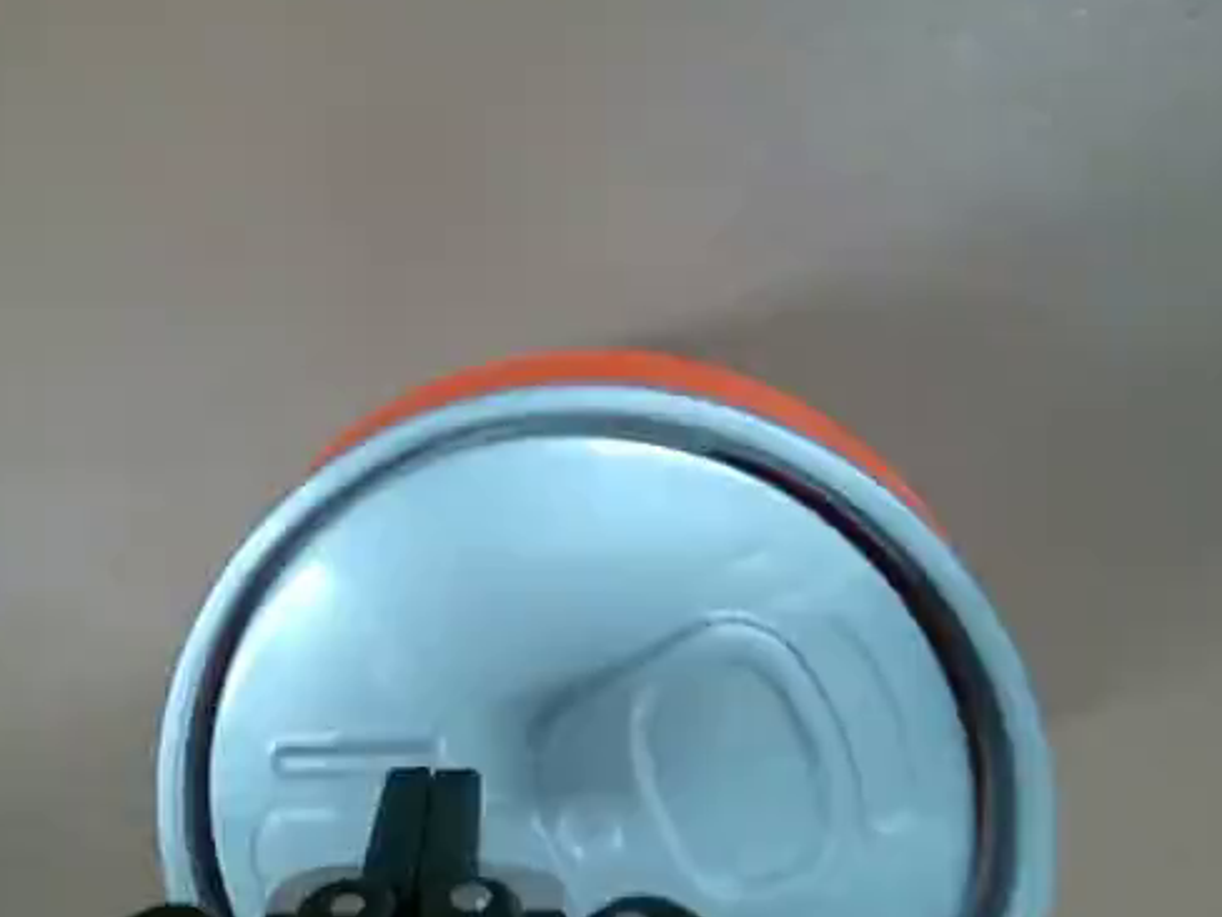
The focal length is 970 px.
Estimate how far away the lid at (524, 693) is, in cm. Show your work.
Real span ≈ 13.2 cm
Edge pixels: (234, 650), (969, 760)
Apparent span = √((969 - 234)² + (760 - 650)²) = 743 px
Distance from the camera = focal length · real span / apparent span = 970 · 13.2 / 743 = 17.2 cm
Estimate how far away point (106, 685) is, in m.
0.407
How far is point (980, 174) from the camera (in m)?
0.346
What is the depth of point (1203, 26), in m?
0.333
